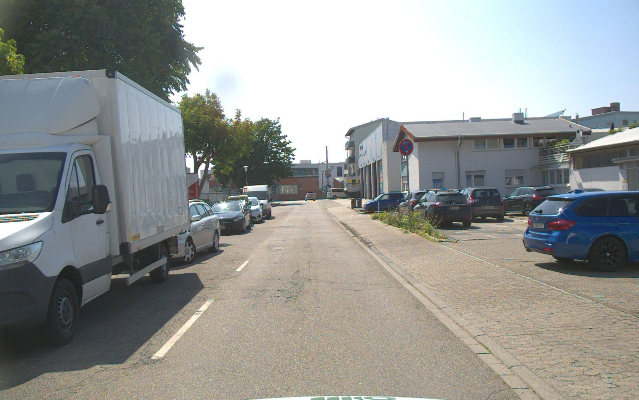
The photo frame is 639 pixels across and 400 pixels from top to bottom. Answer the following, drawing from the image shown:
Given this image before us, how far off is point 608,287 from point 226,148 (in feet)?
131

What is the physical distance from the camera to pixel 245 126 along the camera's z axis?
147ft

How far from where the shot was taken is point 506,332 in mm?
5948

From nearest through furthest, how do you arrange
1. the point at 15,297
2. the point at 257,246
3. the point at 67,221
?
the point at 15,297, the point at 67,221, the point at 257,246

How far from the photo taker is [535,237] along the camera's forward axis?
1075cm

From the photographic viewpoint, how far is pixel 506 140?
4595cm

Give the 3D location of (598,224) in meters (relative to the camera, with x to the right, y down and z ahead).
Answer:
(5.05, 0.48, 9.91)

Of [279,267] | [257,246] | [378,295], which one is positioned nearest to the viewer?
[378,295]

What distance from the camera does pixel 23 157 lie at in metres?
6.44

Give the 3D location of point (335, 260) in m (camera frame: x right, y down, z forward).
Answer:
(0.26, 1.44, 12.80)

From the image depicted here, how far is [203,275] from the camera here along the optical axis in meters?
10.9

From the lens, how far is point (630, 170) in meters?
25.3

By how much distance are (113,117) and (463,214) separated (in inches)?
658

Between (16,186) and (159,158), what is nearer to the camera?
(16,186)

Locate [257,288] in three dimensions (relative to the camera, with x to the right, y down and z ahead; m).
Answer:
(-1.15, 1.48, 9.15)

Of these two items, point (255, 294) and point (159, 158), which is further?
point (159, 158)

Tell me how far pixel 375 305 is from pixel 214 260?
6.94 meters

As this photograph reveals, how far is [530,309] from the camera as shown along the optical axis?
22.9 ft

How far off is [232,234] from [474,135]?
2516 cm

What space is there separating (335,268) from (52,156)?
21.1ft

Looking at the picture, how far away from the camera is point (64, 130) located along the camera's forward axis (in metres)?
6.83

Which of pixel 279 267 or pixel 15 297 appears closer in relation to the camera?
pixel 15 297

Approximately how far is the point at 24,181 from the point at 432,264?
7.71 meters
